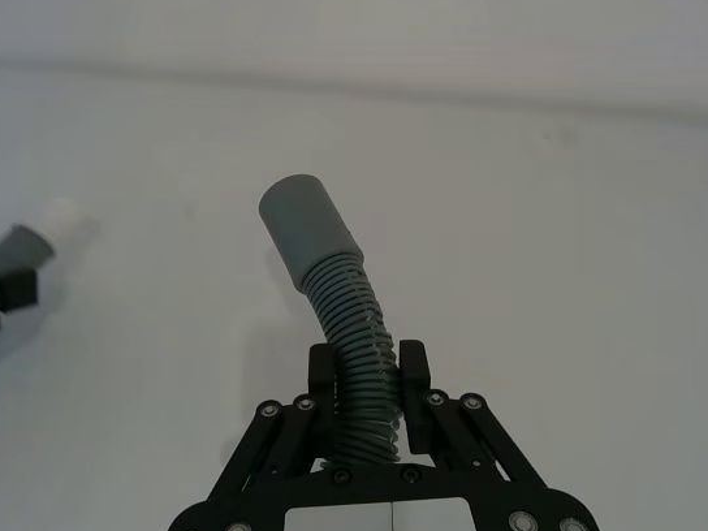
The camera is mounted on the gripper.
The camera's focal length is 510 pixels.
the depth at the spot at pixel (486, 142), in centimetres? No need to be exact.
38 centimetres
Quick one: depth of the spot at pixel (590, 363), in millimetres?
279 millimetres
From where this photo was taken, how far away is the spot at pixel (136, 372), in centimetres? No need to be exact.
27 centimetres
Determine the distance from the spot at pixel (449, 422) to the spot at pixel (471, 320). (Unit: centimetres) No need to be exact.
16 centimetres
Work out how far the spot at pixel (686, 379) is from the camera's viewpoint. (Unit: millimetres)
274 millimetres
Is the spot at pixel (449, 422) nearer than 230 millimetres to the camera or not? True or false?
true
